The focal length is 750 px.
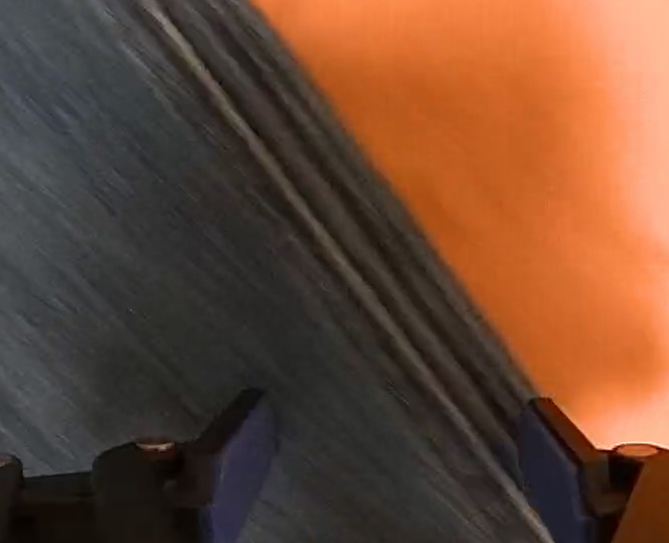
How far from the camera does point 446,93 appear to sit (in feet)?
0.526

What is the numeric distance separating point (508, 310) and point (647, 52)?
0.236ft

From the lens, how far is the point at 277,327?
0.140 m

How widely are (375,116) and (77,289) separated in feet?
0.236

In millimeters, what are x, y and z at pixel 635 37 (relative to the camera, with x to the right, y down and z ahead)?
(72, -56, 165)

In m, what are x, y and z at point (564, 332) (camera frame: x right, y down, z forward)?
(0.051, 0.014, 0.161)

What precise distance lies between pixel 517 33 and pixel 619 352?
77 millimetres

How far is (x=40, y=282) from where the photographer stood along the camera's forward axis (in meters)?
0.143

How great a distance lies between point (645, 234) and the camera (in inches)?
6.43

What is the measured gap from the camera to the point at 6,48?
5.53 inches

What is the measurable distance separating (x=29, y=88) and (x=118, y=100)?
2.0cm

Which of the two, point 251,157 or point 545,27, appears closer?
point 251,157

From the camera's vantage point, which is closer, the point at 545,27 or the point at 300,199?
the point at 300,199

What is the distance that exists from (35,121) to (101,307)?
40mm

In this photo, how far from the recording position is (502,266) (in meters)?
0.161

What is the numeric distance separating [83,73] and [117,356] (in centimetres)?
5.6

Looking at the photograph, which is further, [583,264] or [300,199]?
[583,264]

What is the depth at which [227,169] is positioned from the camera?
0.140 m

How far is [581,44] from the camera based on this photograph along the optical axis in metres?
0.163

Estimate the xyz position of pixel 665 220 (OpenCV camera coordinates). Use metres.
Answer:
(0.077, -0.012, 0.164)

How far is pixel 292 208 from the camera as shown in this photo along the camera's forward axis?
13.9cm
